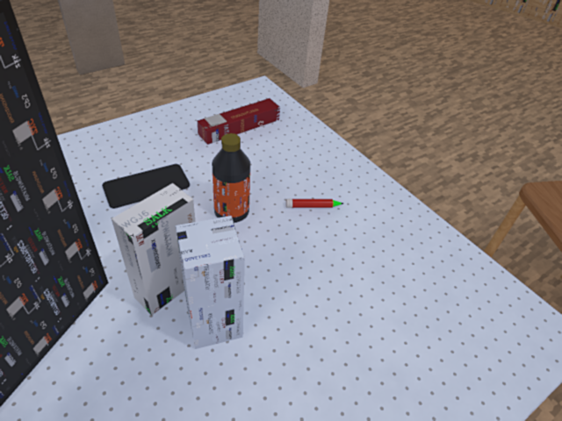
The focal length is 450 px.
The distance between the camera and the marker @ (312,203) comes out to 81.2 centimetres.
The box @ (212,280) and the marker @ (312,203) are 34.0 centimetres apart.
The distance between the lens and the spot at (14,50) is 34.8 centimetres.
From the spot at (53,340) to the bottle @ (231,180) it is 33.4 centimetres.
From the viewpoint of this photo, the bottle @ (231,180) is 71.1 centimetres away.
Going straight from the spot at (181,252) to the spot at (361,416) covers 31.1 centimetres.
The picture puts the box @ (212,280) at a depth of 51.3 centimetres.
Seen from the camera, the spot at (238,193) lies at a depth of 73.5 centimetres.
